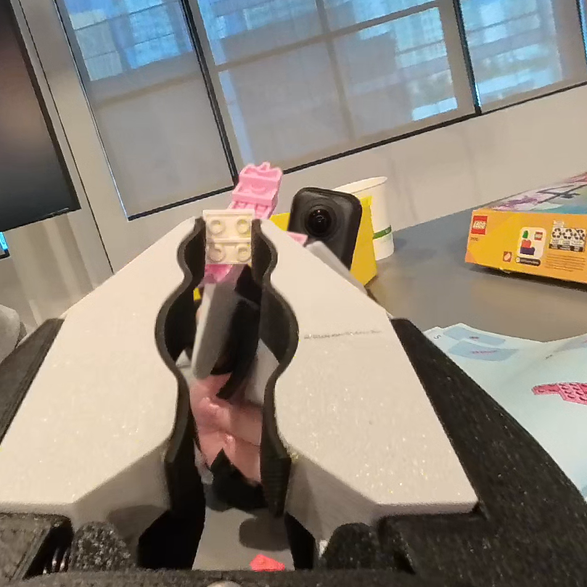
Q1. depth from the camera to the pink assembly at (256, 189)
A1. 18.4 cm

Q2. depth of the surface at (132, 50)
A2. 276.1 cm

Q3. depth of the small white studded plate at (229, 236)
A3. 14.9 cm

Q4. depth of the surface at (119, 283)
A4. 10.1 cm

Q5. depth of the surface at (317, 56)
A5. 297.5 cm

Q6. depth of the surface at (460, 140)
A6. 315.6 cm

